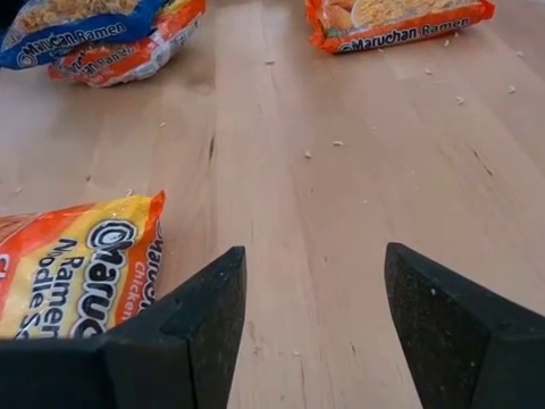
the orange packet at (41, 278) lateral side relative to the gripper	left
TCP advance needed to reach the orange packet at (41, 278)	3.7 cm
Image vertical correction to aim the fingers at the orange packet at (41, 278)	down
